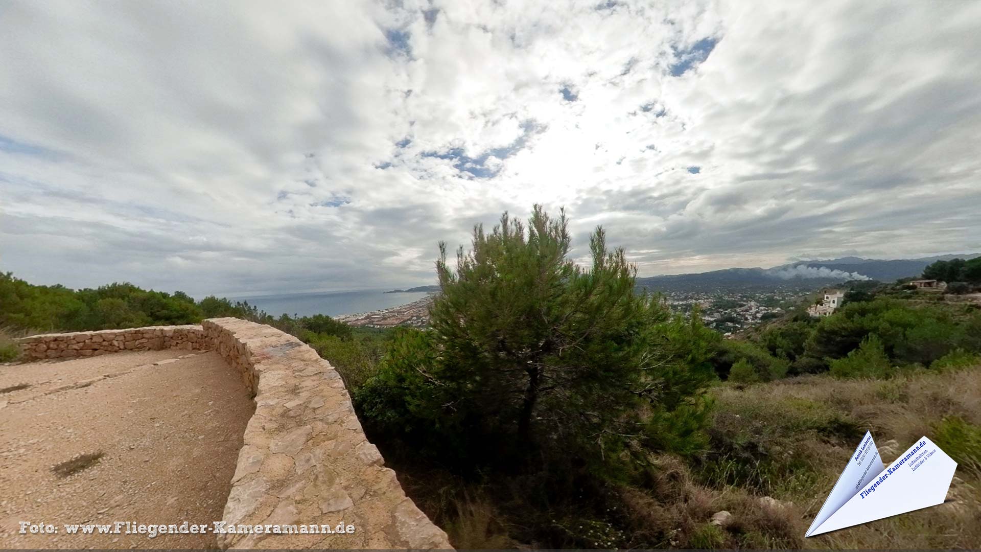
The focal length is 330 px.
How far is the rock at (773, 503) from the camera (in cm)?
329.7
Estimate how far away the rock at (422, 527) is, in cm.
173.7
